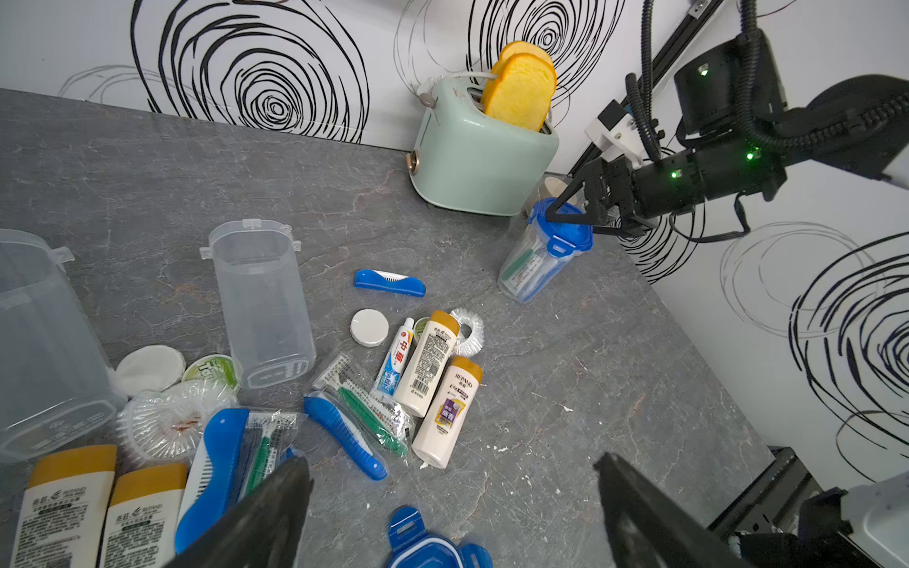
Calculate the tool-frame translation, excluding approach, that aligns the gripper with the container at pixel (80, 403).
Left 25.5 cm and down 7.6 cm
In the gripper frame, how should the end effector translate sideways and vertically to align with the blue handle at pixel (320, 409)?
Left 12.7 cm and down 14.9 cm
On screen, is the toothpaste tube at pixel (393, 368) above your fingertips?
Yes
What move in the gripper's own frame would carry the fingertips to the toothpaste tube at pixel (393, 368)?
Left 6.7 cm, down 15.5 cm and forward 22.5 cm
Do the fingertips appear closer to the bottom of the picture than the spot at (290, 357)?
Yes
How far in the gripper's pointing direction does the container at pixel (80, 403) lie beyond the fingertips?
9.8 cm
